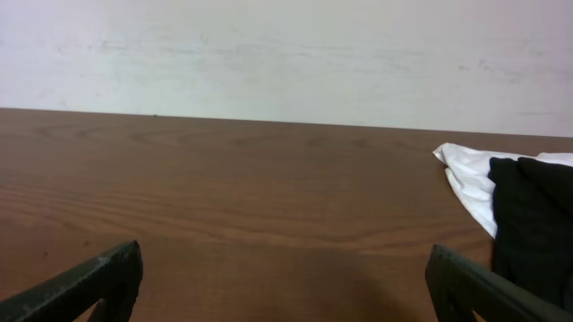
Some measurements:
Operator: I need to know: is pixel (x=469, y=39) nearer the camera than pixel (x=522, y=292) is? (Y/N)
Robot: N
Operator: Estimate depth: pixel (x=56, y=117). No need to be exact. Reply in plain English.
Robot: Pixel (x=56, y=117) lies at roughly 620 mm from the camera.
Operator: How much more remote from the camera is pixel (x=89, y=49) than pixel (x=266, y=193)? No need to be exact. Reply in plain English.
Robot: The depth of pixel (x=89, y=49) exceeds that of pixel (x=266, y=193) by 176 mm.
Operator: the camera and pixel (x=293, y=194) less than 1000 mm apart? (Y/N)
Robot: Y
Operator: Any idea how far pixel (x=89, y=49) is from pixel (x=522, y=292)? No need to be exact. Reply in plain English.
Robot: A string stretched from pixel (x=89, y=49) to pixel (x=522, y=292) would measure 727 mm.
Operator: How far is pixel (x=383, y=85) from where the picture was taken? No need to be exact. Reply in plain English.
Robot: The depth of pixel (x=383, y=85) is 563 mm.
